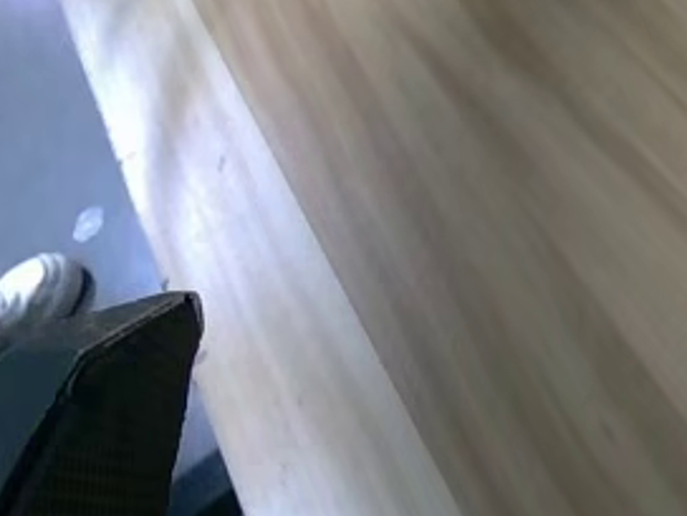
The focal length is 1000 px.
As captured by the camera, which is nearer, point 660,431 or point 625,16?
point 660,431

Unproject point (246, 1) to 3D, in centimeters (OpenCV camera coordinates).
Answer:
(-3.5, -9.4, 36.8)

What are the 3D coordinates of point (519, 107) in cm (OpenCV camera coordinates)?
(5.0, -4.3, 28.1)

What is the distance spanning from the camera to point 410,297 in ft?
0.90

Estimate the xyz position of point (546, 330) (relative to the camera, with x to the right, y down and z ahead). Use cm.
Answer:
(5.1, 1.8, 24.9)

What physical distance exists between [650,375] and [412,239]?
0.08 metres

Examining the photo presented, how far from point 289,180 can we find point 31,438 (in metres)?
0.25

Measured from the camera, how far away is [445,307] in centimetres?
26.7

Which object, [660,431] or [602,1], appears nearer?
[660,431]

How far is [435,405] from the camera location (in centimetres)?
25.6

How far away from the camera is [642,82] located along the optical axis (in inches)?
10.38

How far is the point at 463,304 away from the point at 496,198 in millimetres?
32

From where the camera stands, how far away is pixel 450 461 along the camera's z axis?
0.812 feet

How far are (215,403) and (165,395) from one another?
0.665 ft

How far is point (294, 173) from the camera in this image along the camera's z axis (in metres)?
0.32

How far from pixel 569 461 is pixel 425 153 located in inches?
4.09

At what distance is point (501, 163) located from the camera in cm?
27.7

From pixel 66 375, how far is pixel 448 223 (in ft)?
0.68

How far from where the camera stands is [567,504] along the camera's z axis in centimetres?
22.7

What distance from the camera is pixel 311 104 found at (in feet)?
1.07
